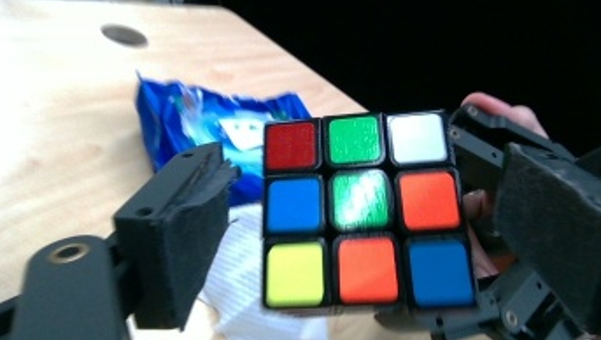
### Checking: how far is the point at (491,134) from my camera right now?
about 179mm

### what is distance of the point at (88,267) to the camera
about 65mm

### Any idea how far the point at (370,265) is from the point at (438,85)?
about 1035mm

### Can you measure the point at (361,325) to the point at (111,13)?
about 463mm

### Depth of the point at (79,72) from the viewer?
about 361mm

